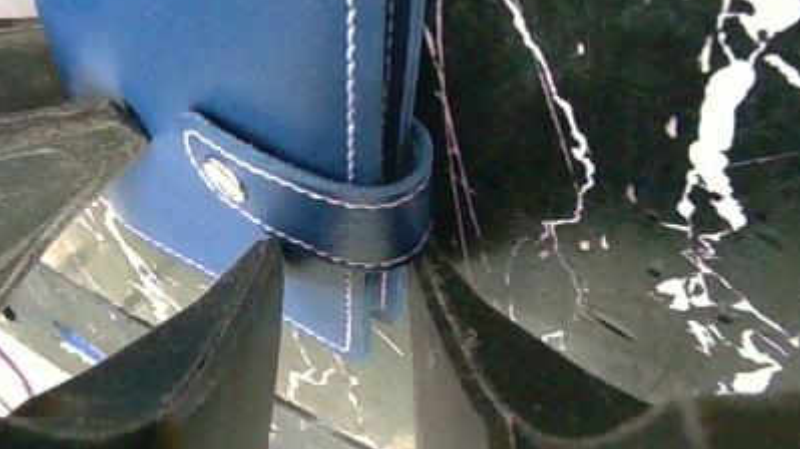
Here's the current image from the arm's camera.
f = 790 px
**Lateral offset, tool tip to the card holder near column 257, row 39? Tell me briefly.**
Roughly 1.1 centimetres left for the card holder.

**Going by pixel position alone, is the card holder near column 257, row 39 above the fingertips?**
Yes.

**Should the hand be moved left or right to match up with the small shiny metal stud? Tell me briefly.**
From what I can see, left.

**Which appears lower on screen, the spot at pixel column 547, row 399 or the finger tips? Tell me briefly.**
In the image, the spot at pixel column 547, row 399 appears lower than the finger tips.

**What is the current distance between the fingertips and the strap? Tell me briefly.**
Roughly 3.0 centimetres.

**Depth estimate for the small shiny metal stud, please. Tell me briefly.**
Close to 13.2 centimetres.

